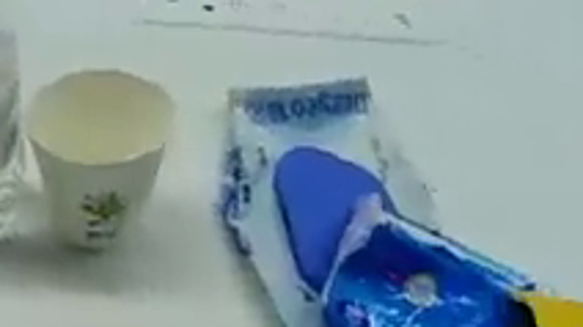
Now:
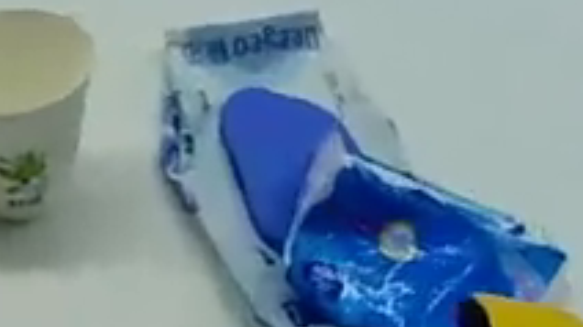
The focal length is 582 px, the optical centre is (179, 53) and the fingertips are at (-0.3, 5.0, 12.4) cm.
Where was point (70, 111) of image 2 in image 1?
[151, 163]
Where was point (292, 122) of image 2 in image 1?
[338, 180]
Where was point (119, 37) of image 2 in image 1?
[188, 92]
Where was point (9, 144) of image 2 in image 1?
[96, 186]
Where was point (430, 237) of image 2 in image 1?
[448, 288]
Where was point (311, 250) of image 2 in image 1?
[345, 292]
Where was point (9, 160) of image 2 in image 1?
[94, 199]
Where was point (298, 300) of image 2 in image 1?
out of view
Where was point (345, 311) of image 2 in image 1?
out of view
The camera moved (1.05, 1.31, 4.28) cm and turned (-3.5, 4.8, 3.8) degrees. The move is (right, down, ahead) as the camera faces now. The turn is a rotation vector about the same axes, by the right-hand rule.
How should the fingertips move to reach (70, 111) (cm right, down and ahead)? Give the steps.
Same point in image 1: (151, 163)
Lens distortion: small
Without the rotation = (151, 163) rotated by (3.5, -4.8, -3.8) degrees = (109, 130)
Disparity in x = 109 - 70 = 39 px
Pixels from centre = 109 - 179 = -70 px
Depth = (focal length · move right - pixels from centre · move ahead) / disparity = (582 · 1.05 - (-70) · 4.28) / 39 = (611.1 - (-299.6)) / 39 = 910.7 / 39 = 23.4 cm
Right of the camera = (x - centre x) · depth / focal length = (70 - 179) · 23.4 / 582 = -4.4 cm
Down from the camera = (y - centre y) · depth / focal length = (111 - 53) · 23.4 / 582 = 2.3 cm
From the fingertips = (right, down, depth) - fingertips = (-4.4, 2.3, 23.4) - (-0.3, 5.0, 12.4) = (-4.1, -2.7, 11.0) cm
Between the fingers? no
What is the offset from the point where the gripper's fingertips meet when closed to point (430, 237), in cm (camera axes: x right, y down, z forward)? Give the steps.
Same point in image 1: (448, 288)
Lens distortion: too large to triangulate
Depth by eye ≈ 23.8 cm
Right of the camera ≈ 11.4 cm
Down from the camera ≈ 8.4 cm
From the fingertips = (right, down, depth) - fingertips = (11.4, 8.4, 23.8) - (-0.3, 5.0, 12.4) = (11.7, 3.4, 11.4) cm
Between the fingers? no
